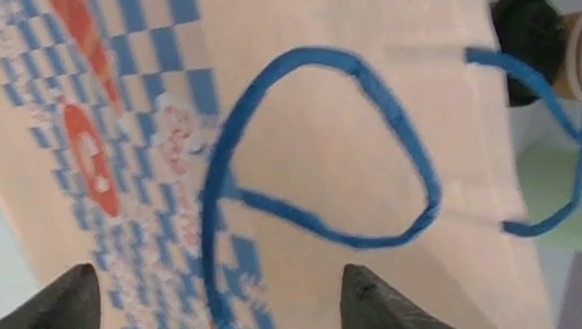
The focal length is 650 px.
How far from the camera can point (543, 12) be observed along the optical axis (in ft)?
1.74

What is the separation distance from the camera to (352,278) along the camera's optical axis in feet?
0.45

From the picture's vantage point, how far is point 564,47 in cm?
54.8

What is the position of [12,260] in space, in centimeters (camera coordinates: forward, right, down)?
(39.9, -18.0, 6.2)

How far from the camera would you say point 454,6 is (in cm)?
23.5

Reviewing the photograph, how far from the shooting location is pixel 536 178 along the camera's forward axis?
682mm

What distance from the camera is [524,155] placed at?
70.8 cm

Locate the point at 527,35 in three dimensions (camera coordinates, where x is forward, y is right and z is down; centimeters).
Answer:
(52.0, 17.8, -9.8)

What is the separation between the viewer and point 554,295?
2.585 feet

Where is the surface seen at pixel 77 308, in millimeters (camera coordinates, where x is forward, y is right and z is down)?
(118, -41, 27)

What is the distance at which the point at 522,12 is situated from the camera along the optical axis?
0.52 metres

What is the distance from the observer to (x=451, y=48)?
0.24m
